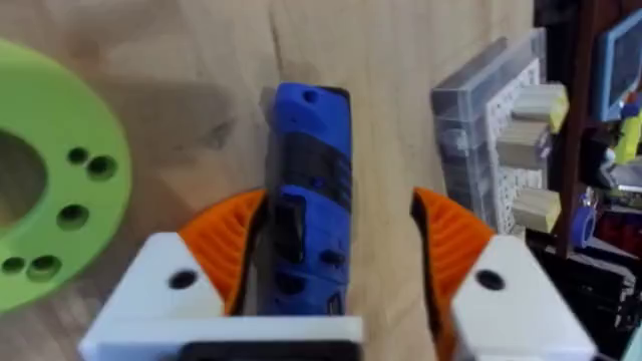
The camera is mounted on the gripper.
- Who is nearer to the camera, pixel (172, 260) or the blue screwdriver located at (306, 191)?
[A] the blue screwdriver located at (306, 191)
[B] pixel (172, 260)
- [B]
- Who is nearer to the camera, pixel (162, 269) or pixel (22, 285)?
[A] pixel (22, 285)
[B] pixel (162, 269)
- [A]
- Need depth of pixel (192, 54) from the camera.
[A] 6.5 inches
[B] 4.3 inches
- [A]
